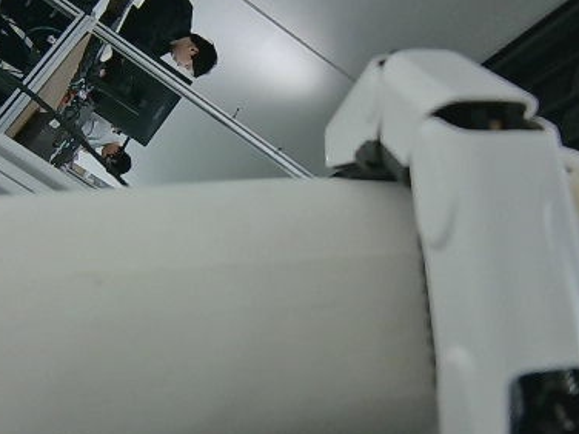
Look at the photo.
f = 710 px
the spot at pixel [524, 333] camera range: 85 mm
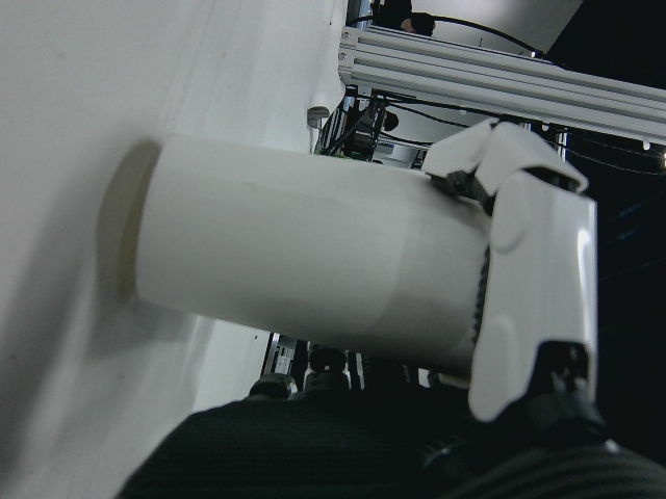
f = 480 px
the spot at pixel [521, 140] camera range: 99 mm
